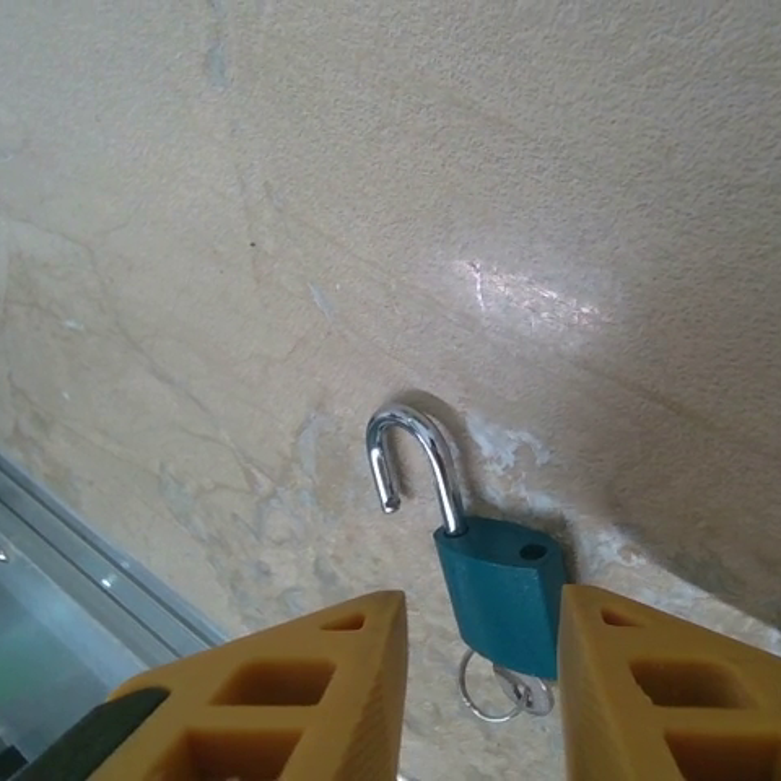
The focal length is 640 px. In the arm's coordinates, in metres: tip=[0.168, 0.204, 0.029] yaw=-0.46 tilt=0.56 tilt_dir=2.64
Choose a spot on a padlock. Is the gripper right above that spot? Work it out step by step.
Padlock: at (501, 599)
Spot straight below the gripper: (539, 554)
Error right in the picture ≈ -0.005 m
Error up in the picture ≈ -0.009 m
Picture right, in the arm's axes = (cos(yaw), sin(yaw)) = (cos(-0.46), sin(-0.46)) = (0.896, -0.444)
Picture up, in the arm's axes = (-sin(yaw), cos(yaw)) = (0.444, 0.896)
Move = error right × picture right + error up × picture up = -0.005 × (0.896, -0.444) + (-0.009) × (0.444, 0.896) = (-0.008, -0.006) m
Goal = tip + move = (0.168, 0.204) + (-0.008, -0.006) = (0.160, 0.198) m
Distance to move = √((-0.008)² + (-0.006)²) = 0.010 m
Lined up (within 0.02 m)? 0.010 < 0.02, so yes
